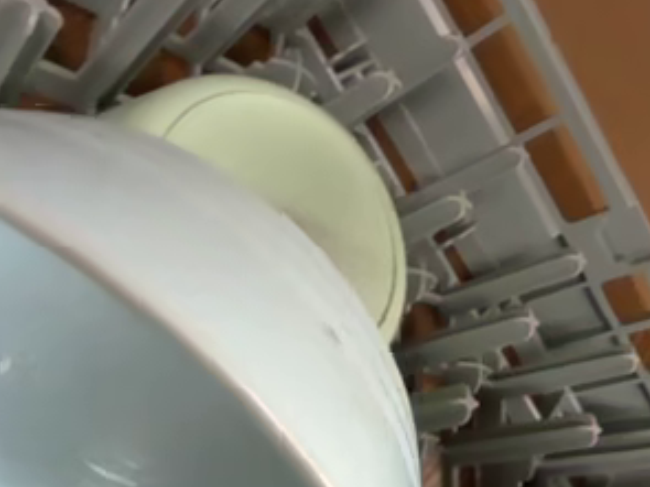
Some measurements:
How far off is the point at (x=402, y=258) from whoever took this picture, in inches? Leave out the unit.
9.3
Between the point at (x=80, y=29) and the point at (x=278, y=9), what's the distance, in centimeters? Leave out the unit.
8.7
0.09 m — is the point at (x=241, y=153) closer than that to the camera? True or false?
False.
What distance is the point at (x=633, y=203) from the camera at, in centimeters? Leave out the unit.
33.4
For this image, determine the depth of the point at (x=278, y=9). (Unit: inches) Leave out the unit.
13.0
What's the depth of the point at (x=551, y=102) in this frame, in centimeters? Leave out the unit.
33.7
